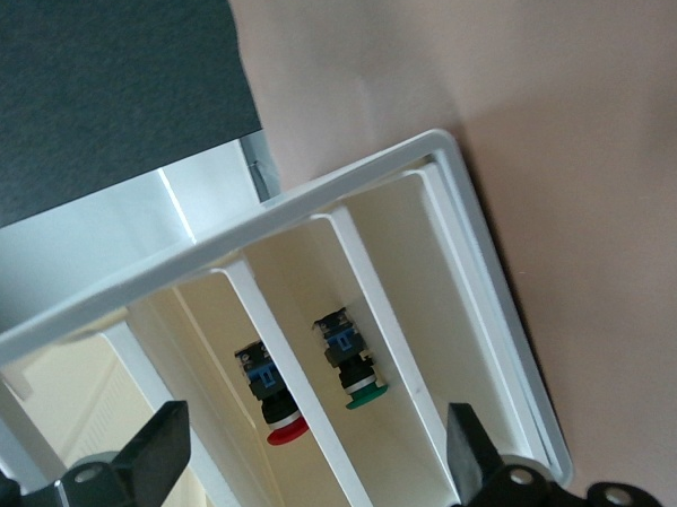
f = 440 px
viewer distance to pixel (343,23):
34.6 centimetres.
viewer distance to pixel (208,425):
28.6 centimetres.
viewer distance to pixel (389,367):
32.3 centimetres.
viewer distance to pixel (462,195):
27.7 centimetres.
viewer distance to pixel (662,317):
20.3 centimetres.
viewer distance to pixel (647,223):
19.1 centimetres.
